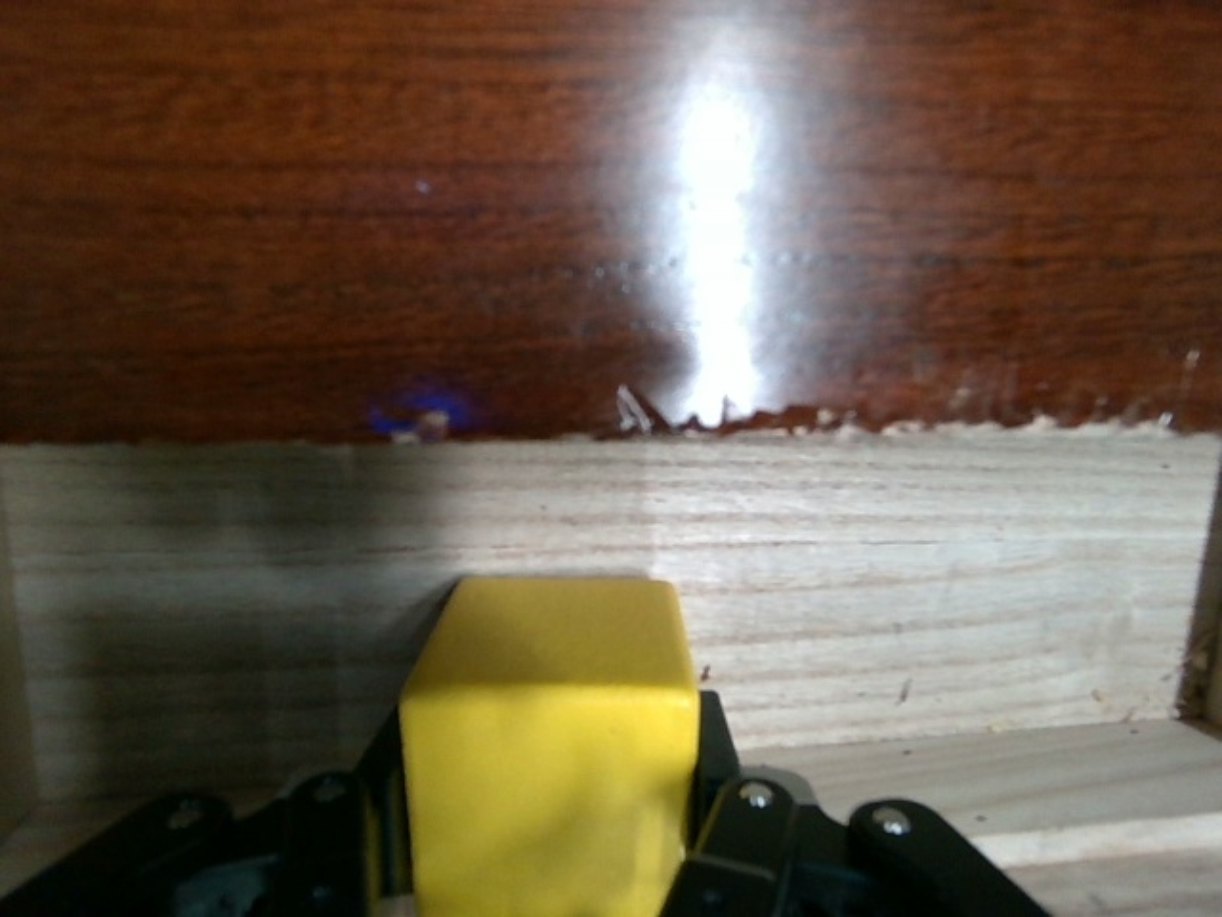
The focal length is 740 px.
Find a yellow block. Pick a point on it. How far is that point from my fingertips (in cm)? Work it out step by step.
Where the fingertips would meet: pixel (567, 730), depth ≈ 16.4 cm
Yellow block: pixel (548, 707), depth ≈ 12.0 cm
Ahead = object depth - fingertip depth = 12.0 - 16.4 = -4.4 cm
Right of the fingertips ≈ 0.0 cm
Down from the fingertips ≈ -2.0 cm
Distance = √(ahead² + right² + down²) = √((-4.4)² + 0.0² + (-2.0)²) = 4.8 cm
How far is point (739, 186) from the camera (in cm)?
7.9
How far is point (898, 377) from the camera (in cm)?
8.4
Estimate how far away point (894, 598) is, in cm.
19.0
